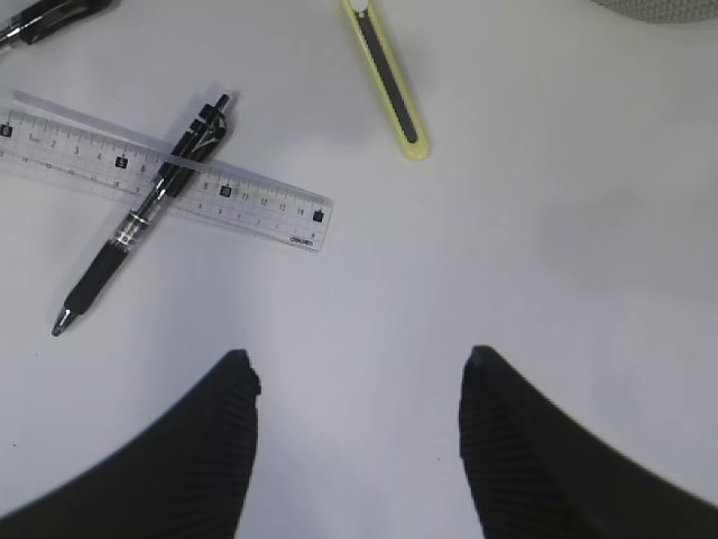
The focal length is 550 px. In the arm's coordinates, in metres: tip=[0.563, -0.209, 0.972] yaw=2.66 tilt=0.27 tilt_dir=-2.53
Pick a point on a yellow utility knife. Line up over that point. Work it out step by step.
Yellow utility knife: at (367, 27)
Going straight down, the gripper lands at: (306, 235)
Error right in the image: about 0.033 m
Error up in the image: about 0.107 m
Image right, in the arm's axes = (cos(yaw), sin(yaw)) = (cos(2.66), sin(2.66)) = (-0.886, 0.463)
Image up, in the arm's axes = (-sin(yaw), cos(yaw)) = (-0.463, -0.886)
Move = error right * image right + error up * image up = 0.033 * (-0.886, 0.463) + 0.107 * (-0.463, -0.886) = (-0.079, -0.080) m
New position = tip + move = (0.563, -0.209) + (-0.079, -0.080) = (0.484, -0.289) m
Length of the move = sqrt((-0.079)^2 + (-0.080)^2) = 0.112 m
Lined up before the move (within 0.02 m)? 0.112 >= 0.02, so no
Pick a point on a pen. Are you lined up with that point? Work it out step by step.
Pen: at (200, 140)
Going straight down, the gripper lands at: (306, 235)
Error right in the image: about -0.053 m
Error up in the image: about 0.049 m
Image right, in the arm's axes = (cos(yaw), sin(yaw)) = (cos(2.66), sin(2.66)) = (-0.886, 0.463)
Image up, in the arm's axes = (-sin(yaw), cos(yaw)) = (-0.463, -0.886)
Move = error right * image right + error up * image up = -0.053 * (-0.886, 0.463) + 0.049 * (-0.463, -0.886) = (0.024, -0.068) m
New position = tip + move = (0.563, -0.209) + (0.024, -0.068) = (0.587, -0.277) m
Length of the move = sqrt(0.024^2 + (-0.068)^2) = 0.072 m
Lined up (within 0.02 m)? 0.072 >= 0.02, so no
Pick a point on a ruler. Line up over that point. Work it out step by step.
Ruler: at (56, 151)
Going straight down, the gripper lands at: (306, 235)
Error right in the image: about -0.117 m
Error up in the image: about 0.045 m
Image right, in the arm's axes = (cos(yaw), sin(yaw)) = (cos(2.66), sin(2.66)) = (-0.886, 0.463)
Image up, in the arm's axes = (-sin(yaw), cos(yaw)) = (-0.463, -0.886)
Move = error right * image right + error up * image up = -0.117 * (-0.886, 0.463) + 0.045 * (-0.463, -0.886) = (0.083, -0.094) m
New position = tip + move = (0.563, -0.209) + (0.083, -0.094) = (0.646, -0.303) m
Length of the move = sqrt(0.083^2 + (-0.094)^2) = 0.125 m
Lined up before the move (within 0.02 m)? 0.125 >= 0.02, so no
